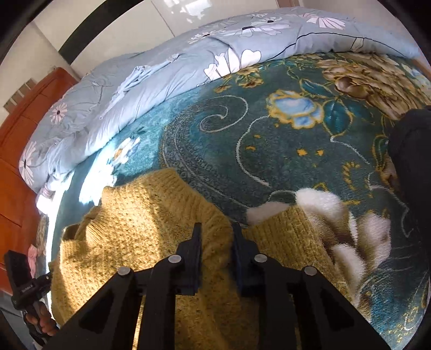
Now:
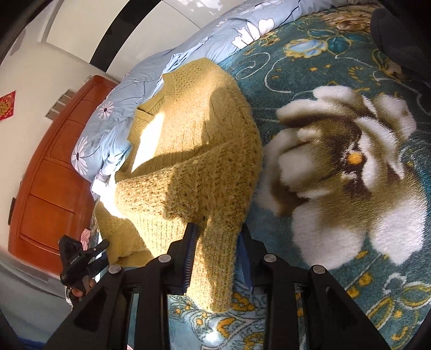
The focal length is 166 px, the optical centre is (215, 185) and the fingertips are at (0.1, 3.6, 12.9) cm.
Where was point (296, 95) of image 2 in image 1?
[275, 194]
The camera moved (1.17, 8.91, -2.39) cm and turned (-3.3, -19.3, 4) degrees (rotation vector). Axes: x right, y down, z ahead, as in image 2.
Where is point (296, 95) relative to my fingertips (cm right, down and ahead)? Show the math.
Match in image 1: (275, 194)
Lens distortion: too large to triangulate
Depth ~ 14.0 cm
Right of the camera ~ 8.6 cm
Down from the camera ~ -9.5 cm
Offset = (right, down, depth) - fingertips = (8.6, -9.5, 14.0) - (0.1, 3.6, 12.9) = (8.5, -13.1, 1.1) cm
Between the fingers? no
